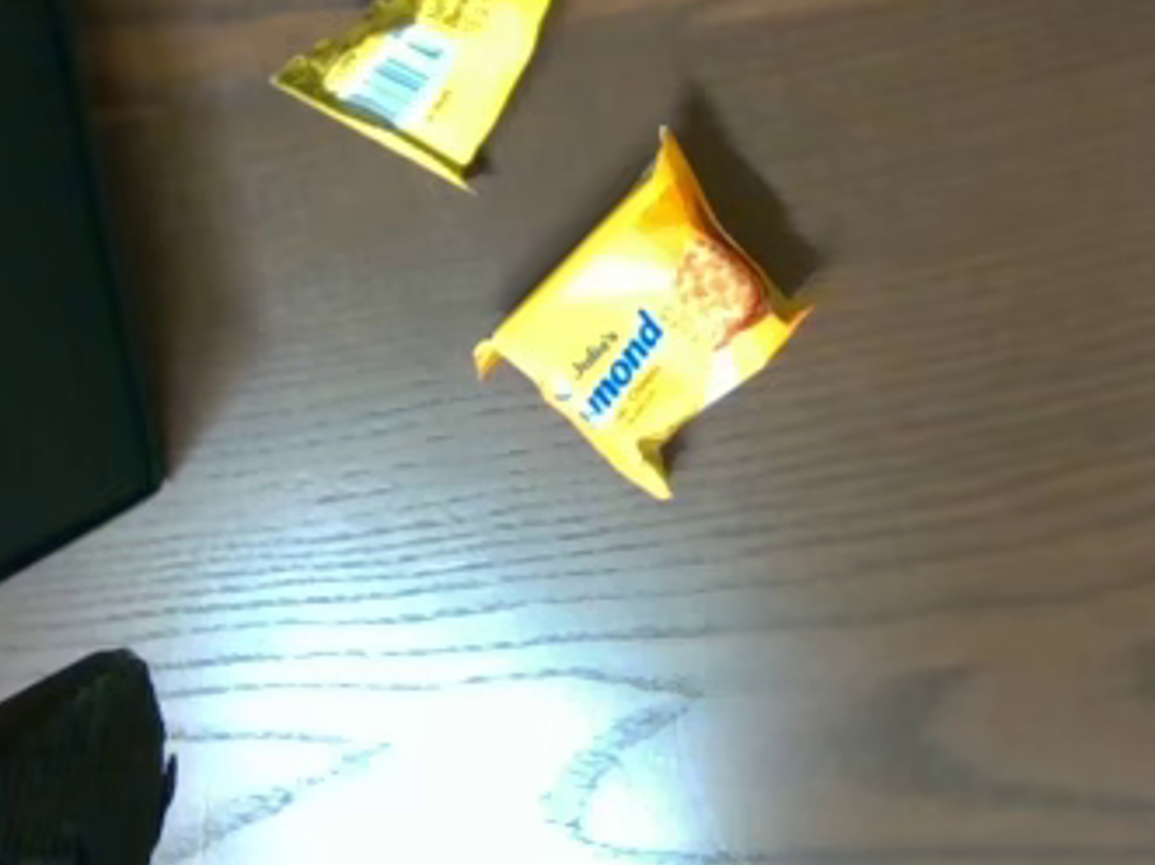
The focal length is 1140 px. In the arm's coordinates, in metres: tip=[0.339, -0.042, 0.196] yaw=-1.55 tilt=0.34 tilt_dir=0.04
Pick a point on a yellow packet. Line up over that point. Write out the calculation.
Yellow packet: at (654, 322)
Going straight down, the gripper lands at: (703, 391)
Offset right in the picture ~ -0.012 m
Offset up in the picture ~ 0.017 m
Picture right, in the arm's axes = (cos(yaw), sin(yaw)) = (cos(-1.55), sin(-1.55)) = (0.021, -1.000)
Picture up, in the arm's axes = (-sin(yaw), cos(yaw)) = (1.000, 0.021)
Move = offset right * picture right + offset up * picture up = -0.012 * (0.021, -1.000) + 0.017 * (1.000, 0.021) = (0.017, 0.012) m
Target = tip + move = (0.339, -0.042) + (0.017, 0.012) = (0.356, -0.030) m
Length of the move = sqrt(0.017**2 + 0.012**2) = 0.021 m
Lined up before the move (within 0.02 m)? 0.021 >= 0.02, so no
